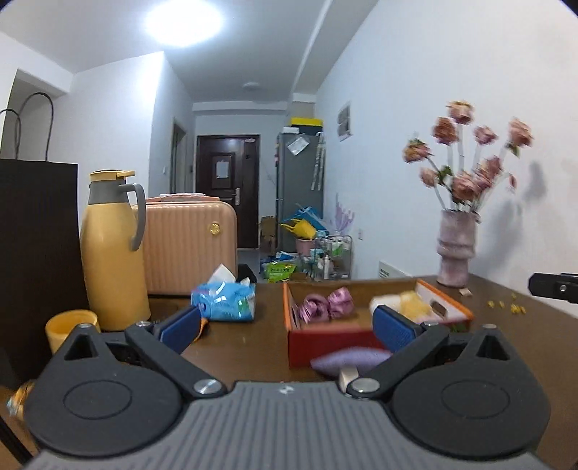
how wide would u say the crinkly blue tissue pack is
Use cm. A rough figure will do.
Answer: 13
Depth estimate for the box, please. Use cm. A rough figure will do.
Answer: 37
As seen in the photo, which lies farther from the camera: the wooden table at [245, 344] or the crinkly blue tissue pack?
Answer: crinkly blue tissue pack
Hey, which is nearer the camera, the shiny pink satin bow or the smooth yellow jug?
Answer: smooth yellow jug
